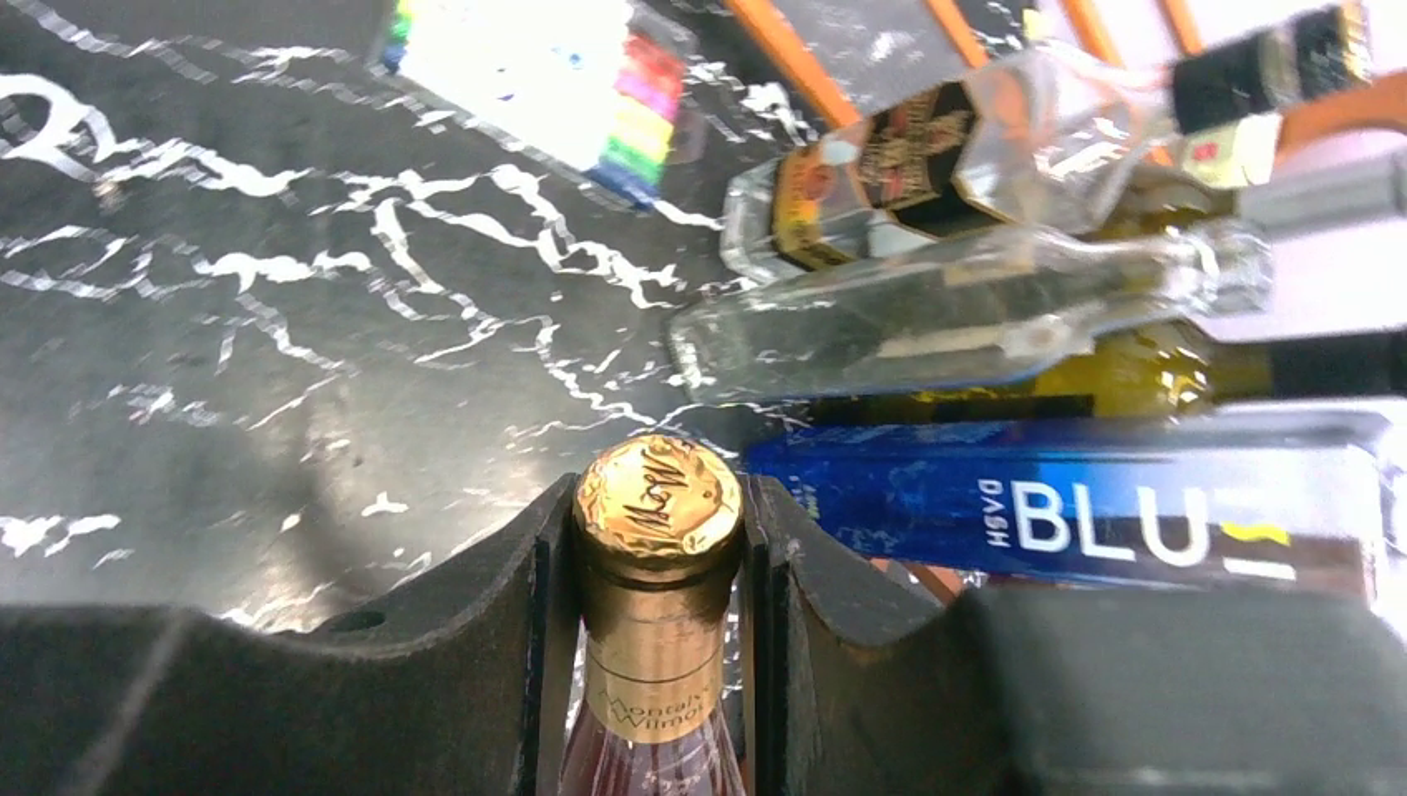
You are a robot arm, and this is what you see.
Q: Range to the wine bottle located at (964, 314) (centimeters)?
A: 26.6
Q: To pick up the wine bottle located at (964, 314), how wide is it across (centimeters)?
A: 5.8
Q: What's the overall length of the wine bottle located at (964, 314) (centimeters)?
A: 25.8
